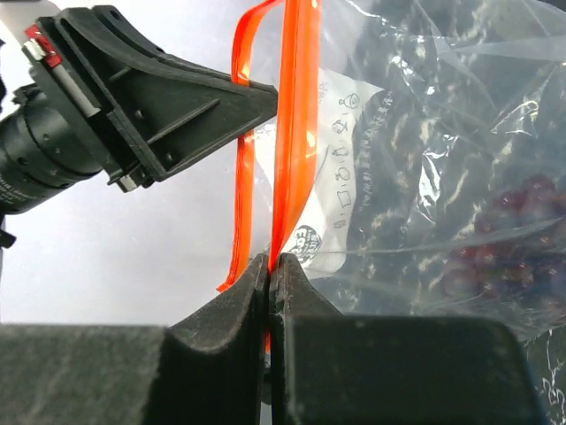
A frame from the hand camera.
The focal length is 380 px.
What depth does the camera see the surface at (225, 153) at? The surface at (225, 153) lies at roughly 734 millimetres from the camera.
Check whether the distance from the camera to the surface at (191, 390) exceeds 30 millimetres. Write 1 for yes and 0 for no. 1
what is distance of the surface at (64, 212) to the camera The surface at (64, 212) sits 654 millimetres from the camera.
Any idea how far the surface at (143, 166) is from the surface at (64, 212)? The distance of the surface at (143, 166) from the surface at (64, 212) is about 515 millimetres.
